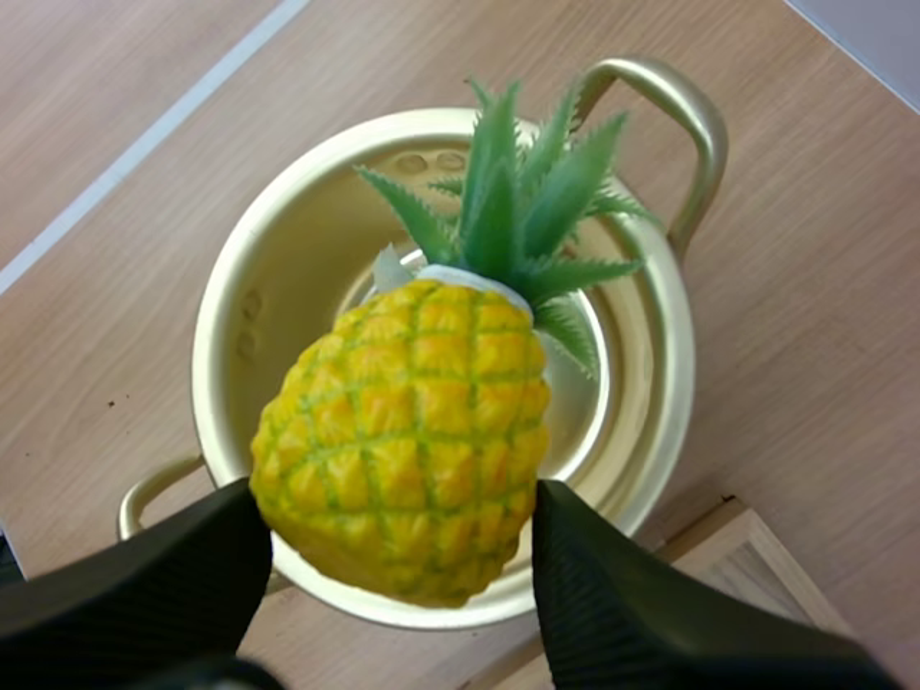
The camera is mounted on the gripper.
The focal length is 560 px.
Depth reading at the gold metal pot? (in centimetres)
Looks like 21.6cm.

